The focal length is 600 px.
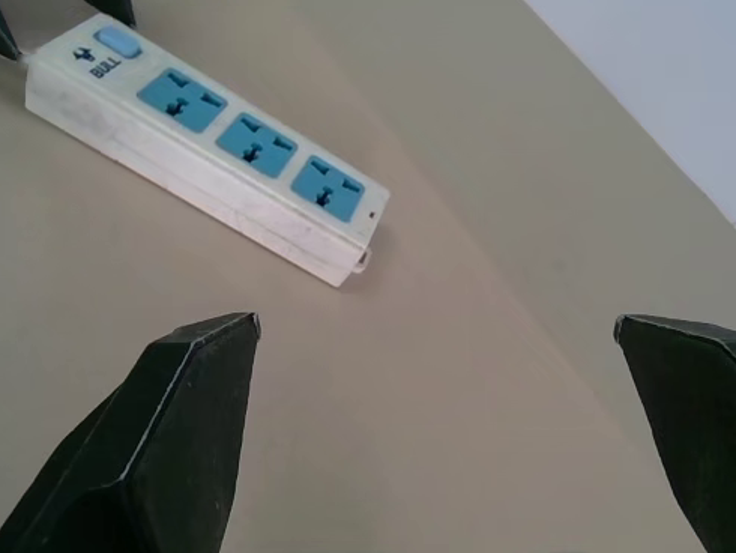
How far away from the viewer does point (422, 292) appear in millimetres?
343

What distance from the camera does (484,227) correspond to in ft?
1.297

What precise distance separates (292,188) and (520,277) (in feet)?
0.564

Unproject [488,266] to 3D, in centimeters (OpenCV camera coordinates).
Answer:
(7.7, -0.6, 37.7)

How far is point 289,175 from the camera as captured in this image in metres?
0.292

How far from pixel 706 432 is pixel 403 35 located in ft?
1.539

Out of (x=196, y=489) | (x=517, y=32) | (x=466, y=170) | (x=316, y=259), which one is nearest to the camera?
(x=196, y=489)

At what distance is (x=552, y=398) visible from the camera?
0.347 metres

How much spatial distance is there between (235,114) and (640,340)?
24.8cm

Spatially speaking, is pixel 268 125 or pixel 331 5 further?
pixel 331 5

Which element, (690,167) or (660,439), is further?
(690,167)

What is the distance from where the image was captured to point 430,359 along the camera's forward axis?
1.044 ft

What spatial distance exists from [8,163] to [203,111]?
8.8 centimetres

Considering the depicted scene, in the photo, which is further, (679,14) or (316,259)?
(679,14)

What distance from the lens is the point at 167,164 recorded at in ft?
0.920

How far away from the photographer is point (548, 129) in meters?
0.517

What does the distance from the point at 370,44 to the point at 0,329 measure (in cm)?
33.2

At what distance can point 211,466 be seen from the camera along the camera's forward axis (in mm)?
80

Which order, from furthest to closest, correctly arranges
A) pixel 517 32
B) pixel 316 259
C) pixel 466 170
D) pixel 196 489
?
pixel 517 32 → pixel 466 170 → pixel 316 259 → pixel 196 489

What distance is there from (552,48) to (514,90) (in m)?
0.103

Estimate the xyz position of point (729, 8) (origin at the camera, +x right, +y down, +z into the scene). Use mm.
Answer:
(364, -271, 578)

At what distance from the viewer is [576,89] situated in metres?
0.571

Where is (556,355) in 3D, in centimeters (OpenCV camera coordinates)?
(11.8, 4.9, 36.9)
